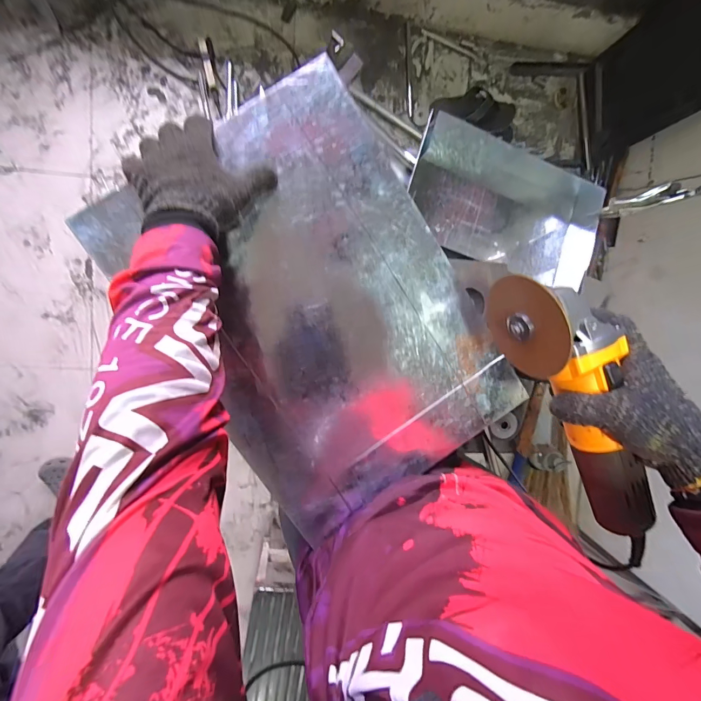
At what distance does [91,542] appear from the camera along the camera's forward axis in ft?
0.584

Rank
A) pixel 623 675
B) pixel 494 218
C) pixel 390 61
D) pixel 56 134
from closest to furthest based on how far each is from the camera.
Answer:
1. pixel 623 675
2. pixel 494 218
3. pixel 56 134
4. pixel 390 61

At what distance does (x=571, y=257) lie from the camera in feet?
2.410

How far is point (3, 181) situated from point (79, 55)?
0.416 m

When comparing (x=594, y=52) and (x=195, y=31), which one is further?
(x=594, y=52)

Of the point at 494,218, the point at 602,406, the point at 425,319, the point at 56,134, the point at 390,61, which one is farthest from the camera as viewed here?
the point at 390,61

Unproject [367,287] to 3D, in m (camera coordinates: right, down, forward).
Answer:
(0.022, -0.080, 0.455)

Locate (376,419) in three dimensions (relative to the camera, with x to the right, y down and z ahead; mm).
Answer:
(35, 92, 478)

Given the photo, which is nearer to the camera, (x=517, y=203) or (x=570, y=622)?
(x=570, y=622)

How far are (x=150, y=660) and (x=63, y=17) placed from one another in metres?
1.513

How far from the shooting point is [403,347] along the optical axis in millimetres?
472

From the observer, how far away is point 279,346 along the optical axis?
454 millimetres

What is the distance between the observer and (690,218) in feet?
3.532

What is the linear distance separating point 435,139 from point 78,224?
61.3 centimetres

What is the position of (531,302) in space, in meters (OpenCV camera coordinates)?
(0.163, -0.043, 0.323)

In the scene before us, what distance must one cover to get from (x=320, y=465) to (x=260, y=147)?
399mm

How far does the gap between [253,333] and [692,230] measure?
1344mm

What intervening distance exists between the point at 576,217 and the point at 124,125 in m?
1.256

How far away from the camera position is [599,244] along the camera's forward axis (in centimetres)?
138.1

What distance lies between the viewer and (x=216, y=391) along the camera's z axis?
0.277 meters

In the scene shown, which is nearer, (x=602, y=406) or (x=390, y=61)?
(x=602, y=406)

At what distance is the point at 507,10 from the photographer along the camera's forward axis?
1119 millimetres

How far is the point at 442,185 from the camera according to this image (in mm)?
704
